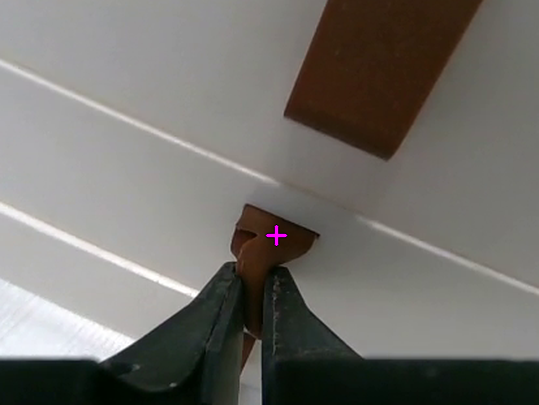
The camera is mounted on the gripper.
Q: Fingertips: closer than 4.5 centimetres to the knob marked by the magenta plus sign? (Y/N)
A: Y.
